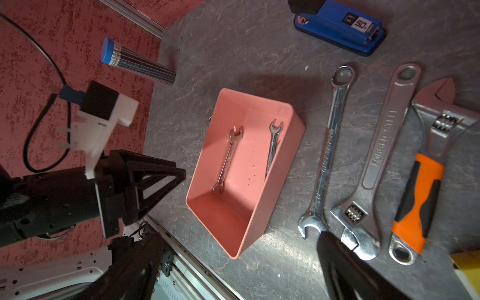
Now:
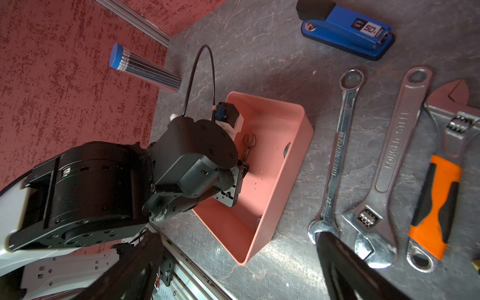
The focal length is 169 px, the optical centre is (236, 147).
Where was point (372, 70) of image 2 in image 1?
[363, 66]
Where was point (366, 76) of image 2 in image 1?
[357, 73]
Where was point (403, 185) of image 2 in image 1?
[389, 182]
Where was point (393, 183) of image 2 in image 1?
[379, 180]
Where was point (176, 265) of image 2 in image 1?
[175, 257]
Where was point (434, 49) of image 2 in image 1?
[424, 45]
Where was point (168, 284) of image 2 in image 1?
[168, 274]
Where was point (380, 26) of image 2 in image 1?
[371, 21]
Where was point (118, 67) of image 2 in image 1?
[109, 63]
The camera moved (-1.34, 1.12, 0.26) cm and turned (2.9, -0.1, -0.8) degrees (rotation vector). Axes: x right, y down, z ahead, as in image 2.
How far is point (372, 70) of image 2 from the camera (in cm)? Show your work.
In image 1: (363, 66)
Lens distortion: small, but non-square pixels can throw off triangulation
Estimated depth ≈ 25.2 cm
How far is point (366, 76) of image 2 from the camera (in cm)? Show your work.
In image 1: (357, 73)
Lens distortion: small, but non-square pixels can throw off triangulation
Estimated depth ≈ 25.6 cm
